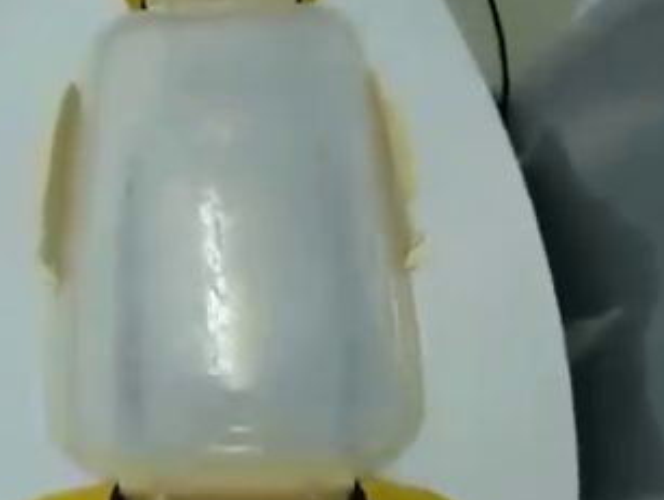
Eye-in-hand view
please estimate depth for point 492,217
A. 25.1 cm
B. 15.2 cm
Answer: A
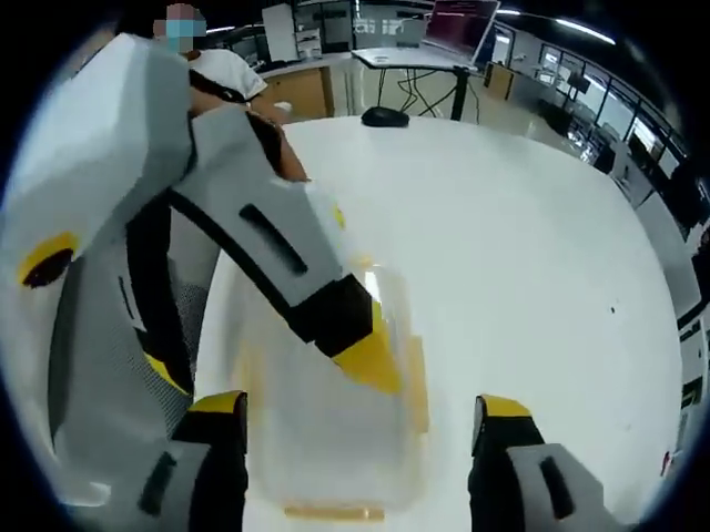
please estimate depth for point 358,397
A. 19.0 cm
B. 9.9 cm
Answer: A
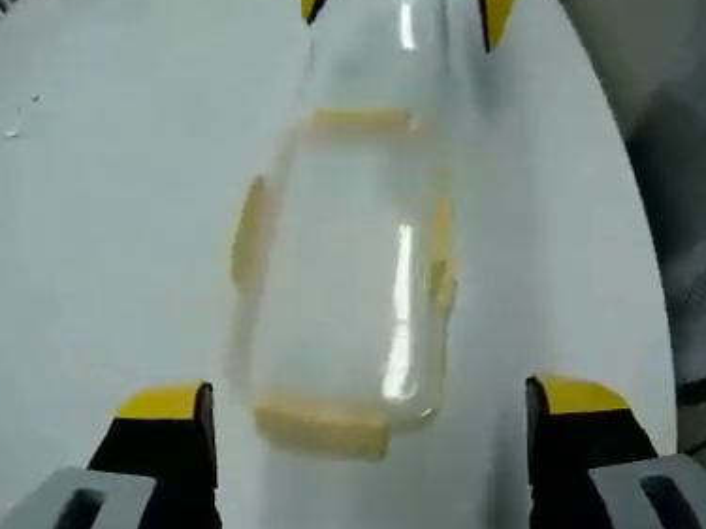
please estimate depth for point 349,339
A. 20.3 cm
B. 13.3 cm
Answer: A
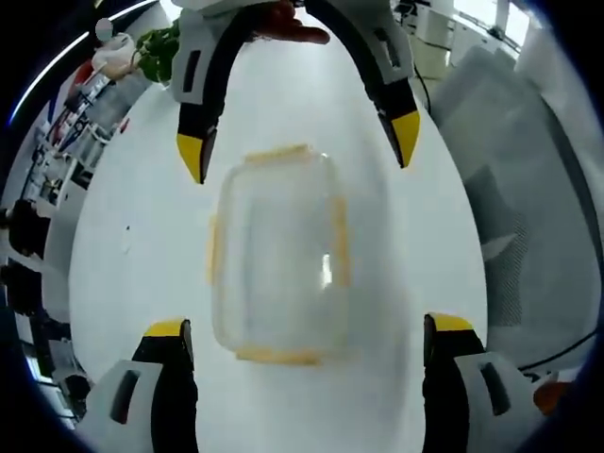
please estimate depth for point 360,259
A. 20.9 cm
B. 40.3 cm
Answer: A
